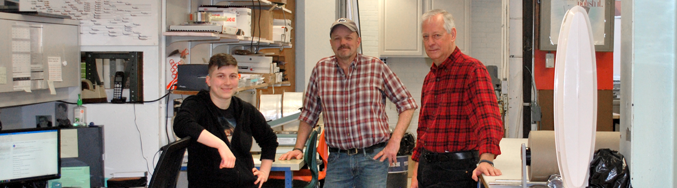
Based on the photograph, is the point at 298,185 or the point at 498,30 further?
the point at 498,30

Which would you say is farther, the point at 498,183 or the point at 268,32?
the point at 268,32

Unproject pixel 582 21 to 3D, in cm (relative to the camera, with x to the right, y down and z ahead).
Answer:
(56, -17, 115)

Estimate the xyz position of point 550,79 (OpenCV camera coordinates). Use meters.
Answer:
(2.22, -0.15, 5.30)

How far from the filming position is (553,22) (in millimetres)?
5027

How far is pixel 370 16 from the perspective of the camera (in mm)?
7004

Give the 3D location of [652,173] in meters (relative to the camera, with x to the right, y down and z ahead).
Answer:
(0.75, 0.19, 1.21)

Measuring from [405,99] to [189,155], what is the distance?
107 cm

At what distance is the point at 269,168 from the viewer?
254 cm

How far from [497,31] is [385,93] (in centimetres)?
497

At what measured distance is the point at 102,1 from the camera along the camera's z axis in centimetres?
307

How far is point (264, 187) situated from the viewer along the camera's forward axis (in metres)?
3.55

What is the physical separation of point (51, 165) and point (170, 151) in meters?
1.84

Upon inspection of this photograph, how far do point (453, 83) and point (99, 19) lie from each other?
222 centimetres

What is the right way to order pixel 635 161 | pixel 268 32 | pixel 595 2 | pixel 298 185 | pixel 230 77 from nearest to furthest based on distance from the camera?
pixel 635 161, pixel 230 77, pixel 298 185, pixel 268 32, pixel 595 2

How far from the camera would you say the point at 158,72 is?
10.2ft

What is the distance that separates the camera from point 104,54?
313 centimetres

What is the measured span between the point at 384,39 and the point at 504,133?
2.18 metres

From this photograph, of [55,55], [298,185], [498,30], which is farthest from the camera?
[498,30]

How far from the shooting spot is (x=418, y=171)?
2258mm

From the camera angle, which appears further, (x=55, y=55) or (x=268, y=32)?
(x=268, y=32)

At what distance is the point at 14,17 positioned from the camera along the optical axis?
8.40 feet

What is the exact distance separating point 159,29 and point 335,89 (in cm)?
128
